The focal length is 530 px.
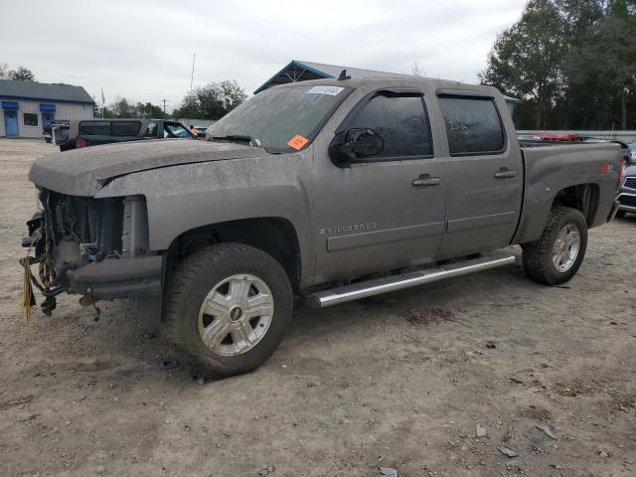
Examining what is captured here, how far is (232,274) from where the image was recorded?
10.5ft

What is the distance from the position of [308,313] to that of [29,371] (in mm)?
2161

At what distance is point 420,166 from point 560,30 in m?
46.4

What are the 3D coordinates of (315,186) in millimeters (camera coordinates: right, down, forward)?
(-17, -349, 3512)

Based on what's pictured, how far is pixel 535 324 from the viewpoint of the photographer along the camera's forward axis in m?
4.49

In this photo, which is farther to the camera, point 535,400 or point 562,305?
point 562,305

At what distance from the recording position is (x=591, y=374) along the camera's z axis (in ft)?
11.8

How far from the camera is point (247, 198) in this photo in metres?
3.23

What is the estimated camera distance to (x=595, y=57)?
36.2 m

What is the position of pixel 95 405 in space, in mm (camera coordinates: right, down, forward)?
(-1285, 969, 3039)

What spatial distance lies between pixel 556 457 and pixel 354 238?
183 cm

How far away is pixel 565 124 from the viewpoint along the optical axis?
44719mm

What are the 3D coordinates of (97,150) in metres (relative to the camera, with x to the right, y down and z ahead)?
(-1.50, -0.60, 3.57)

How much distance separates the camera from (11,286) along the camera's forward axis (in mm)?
4824

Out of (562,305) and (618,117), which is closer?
(562,305)

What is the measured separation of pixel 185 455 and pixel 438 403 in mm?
1497

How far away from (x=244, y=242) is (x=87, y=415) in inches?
56.1

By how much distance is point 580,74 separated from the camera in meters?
38.0

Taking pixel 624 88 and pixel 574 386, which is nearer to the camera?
pixel 574 386

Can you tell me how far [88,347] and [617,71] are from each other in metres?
39.4

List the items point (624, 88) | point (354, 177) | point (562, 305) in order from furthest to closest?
point (624, 88)
point (562, 305)
point (354, 177)

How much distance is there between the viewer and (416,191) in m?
4.02

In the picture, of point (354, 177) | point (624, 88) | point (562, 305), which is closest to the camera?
point (354, 177)
